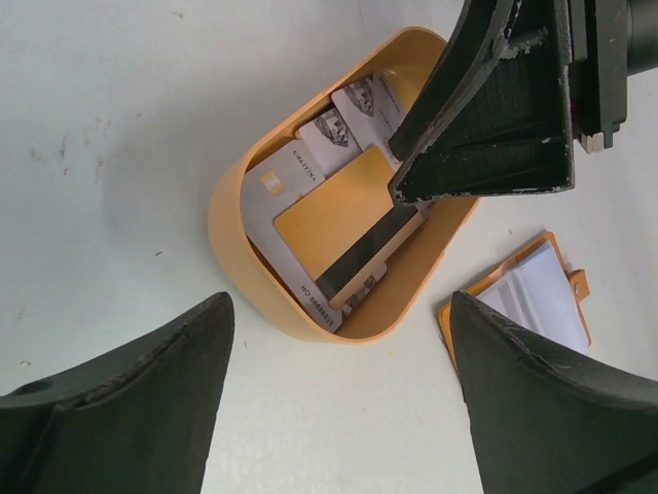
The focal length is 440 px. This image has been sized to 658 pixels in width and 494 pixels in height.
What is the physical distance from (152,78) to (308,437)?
183mm

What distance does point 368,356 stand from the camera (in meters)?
0.241

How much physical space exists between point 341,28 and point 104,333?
218 millimetres

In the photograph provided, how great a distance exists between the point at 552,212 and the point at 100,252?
0.347 m

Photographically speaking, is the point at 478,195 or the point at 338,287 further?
the point at 338,287

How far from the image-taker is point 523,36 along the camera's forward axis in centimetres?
15.7

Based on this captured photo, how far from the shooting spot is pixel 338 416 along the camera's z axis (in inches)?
8.85

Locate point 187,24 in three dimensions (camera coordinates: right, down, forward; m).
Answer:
(-0.069, -0.108, 0.217)

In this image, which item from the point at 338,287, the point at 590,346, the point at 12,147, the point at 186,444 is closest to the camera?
the point at 186,444

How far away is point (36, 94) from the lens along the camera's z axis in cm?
17.6

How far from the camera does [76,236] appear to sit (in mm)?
175

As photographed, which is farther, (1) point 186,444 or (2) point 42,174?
(2) point 42,174

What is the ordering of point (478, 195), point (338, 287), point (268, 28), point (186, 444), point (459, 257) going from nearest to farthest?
point (186, 444)
point (478, 195)
point (338, 287)
point (268, 28)
point (459, 257)

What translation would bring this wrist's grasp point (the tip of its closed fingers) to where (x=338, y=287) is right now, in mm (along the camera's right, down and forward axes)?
(1, 2, 72)

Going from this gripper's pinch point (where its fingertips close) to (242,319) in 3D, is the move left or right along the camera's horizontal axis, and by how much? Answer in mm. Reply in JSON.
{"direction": "left", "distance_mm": 44}

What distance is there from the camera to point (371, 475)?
0.752 feet

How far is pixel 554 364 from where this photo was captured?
0.083 meters

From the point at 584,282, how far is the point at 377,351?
222 mm

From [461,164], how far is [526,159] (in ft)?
0.091

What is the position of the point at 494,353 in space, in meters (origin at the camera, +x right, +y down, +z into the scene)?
(0.039, 0.025, 0.104)

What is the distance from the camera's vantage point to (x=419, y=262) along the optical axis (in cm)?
23.1

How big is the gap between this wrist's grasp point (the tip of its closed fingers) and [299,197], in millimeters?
84

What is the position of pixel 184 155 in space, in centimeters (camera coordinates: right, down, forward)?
(-6.6, -4.2, 20.5)

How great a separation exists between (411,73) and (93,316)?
22.7 cm

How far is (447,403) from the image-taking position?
0.268m

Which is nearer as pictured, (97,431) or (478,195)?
(97,431)

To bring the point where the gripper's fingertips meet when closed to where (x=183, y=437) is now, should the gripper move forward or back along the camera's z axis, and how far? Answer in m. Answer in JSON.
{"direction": "back", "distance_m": 0.045}
